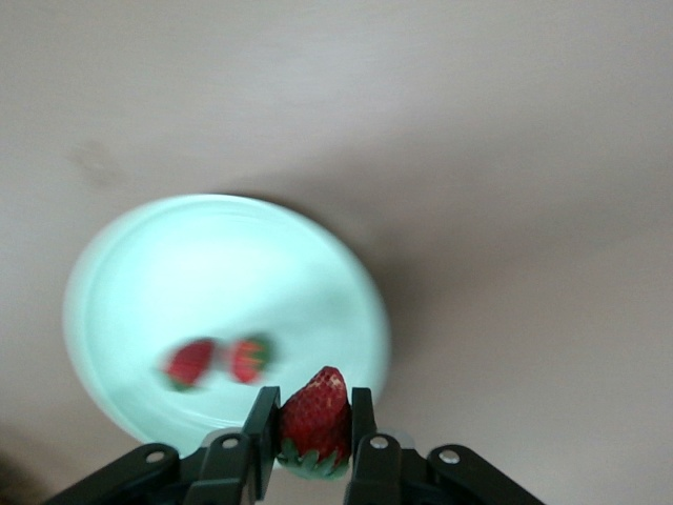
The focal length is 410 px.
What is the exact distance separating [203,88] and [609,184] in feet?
0.832

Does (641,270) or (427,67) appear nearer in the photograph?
(427,67)

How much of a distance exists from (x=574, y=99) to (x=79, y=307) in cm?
32.7

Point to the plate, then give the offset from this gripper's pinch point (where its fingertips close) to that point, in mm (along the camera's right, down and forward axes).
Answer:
(137, 263), offset (-120, -58, 96)

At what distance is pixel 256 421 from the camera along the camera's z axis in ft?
0.437

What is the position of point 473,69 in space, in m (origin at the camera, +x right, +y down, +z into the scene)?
(0.077, -0.108, 0.233)

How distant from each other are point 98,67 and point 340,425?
238 millimetres

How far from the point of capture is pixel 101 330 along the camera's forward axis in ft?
0.876

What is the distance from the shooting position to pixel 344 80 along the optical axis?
23.6 cm

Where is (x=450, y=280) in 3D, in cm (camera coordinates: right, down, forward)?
(7.4, 1.5, 27.1)

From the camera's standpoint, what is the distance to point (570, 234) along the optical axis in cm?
26.1

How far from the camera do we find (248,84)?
0.237 m

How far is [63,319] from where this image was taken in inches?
11.15

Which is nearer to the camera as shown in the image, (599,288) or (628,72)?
(628,72)

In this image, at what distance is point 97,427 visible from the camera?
0.310 m

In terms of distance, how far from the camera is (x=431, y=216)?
25.8 cm

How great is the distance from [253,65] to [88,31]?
9.4cm
